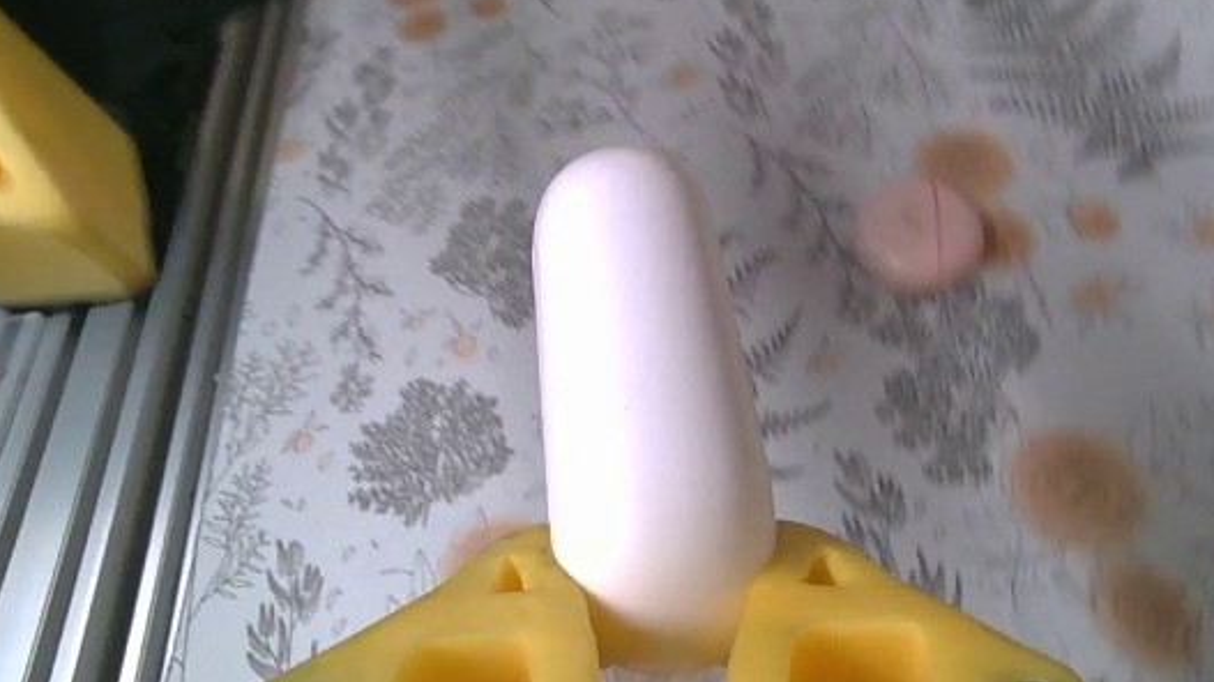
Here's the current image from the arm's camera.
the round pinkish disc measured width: 5.0 cm
